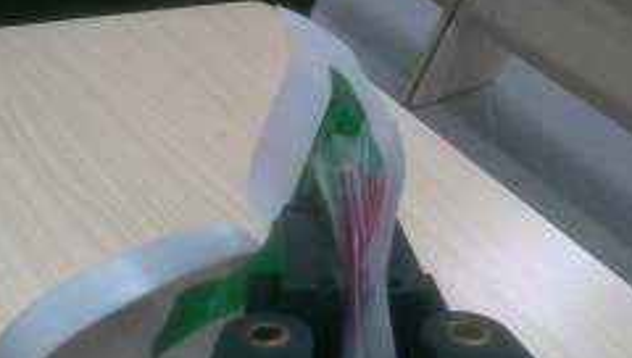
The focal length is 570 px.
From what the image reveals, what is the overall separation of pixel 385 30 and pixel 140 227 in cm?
204.6

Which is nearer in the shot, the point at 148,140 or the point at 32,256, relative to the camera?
the point at 32,256

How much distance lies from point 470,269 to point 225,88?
0.255 meters

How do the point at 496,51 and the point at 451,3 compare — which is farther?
the point at 496,51

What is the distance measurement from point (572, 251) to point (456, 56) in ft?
5.022

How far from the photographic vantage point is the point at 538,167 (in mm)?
2006

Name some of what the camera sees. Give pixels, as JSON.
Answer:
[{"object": "bag", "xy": [367, 211]}]

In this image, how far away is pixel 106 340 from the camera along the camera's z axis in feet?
0.364

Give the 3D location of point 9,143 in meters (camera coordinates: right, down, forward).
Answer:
(-0.207, -0.024, 0.373)

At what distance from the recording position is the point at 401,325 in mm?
80

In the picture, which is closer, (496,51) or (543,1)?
(543,1)

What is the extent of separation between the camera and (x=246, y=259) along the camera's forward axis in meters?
0.111

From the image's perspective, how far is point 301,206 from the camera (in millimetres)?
107

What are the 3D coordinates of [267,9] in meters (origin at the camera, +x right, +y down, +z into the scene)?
(-0.056, -0.192, 0.652)

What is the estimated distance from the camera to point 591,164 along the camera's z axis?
2.137 meters

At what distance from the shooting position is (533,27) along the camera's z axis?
1.684m

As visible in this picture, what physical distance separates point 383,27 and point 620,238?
113.4cm

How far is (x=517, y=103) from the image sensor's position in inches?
90.77
